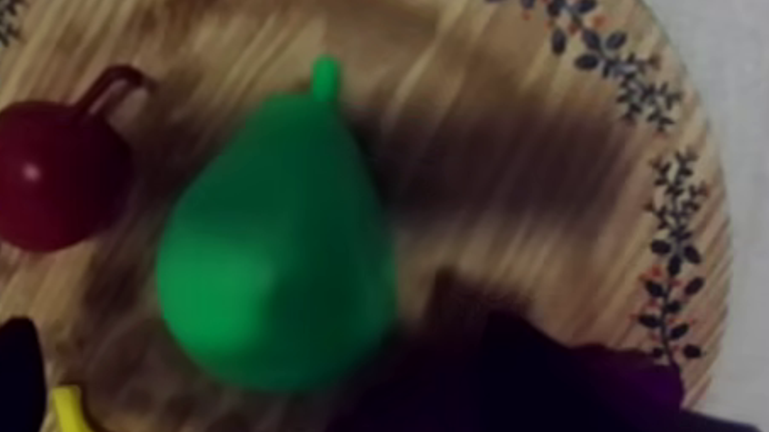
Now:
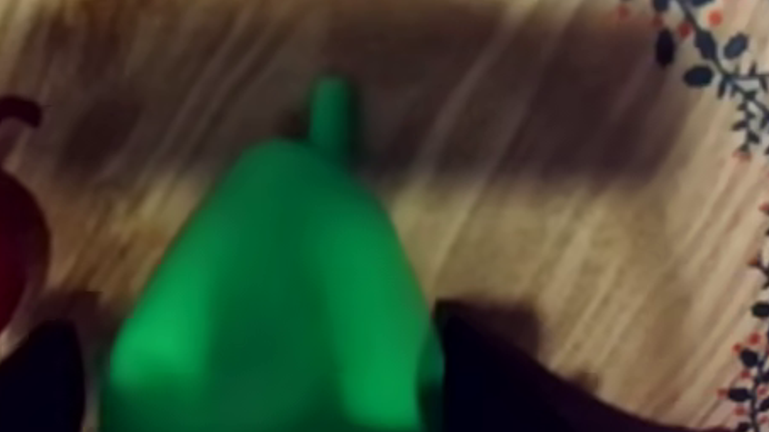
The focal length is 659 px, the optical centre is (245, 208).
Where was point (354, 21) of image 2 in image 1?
[342, 22]
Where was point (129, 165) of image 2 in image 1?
[189, 114]
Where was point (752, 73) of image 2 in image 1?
[631, 60]
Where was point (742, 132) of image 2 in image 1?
[626, 104]
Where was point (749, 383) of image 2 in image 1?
[657, 311]
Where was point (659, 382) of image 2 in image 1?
[579, 305]
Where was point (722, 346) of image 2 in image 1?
[628, 276]
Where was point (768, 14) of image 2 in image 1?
[641, 16]
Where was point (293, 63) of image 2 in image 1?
[302, 49]
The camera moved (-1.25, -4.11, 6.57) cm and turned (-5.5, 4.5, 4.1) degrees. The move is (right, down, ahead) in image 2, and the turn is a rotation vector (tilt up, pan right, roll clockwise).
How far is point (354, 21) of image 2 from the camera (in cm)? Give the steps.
In image 1: (342, 22)
Lens distortion: too large to triangulate
Estimated depth: about 13.2 cm
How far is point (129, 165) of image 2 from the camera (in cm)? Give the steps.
In image 1: (189, 114)
Lens distortion: small
Without the rotation = (189, 114) rotated by (5.5, -4.5, -4.1) degrees = (126, 53)
Parallax in y = 53 - 165 = -112 px
Pixels from centre = 53 - 208 = -155 px
Depth = (focal length * move down - pixels from centre * move ahead) / parallax = (659 * (-4.11) - (-155) * 6.57) / (-112) = (-2708.49 - (-1018.35)) / (-112) = -1690.14 / (-112) = 15.1 cm
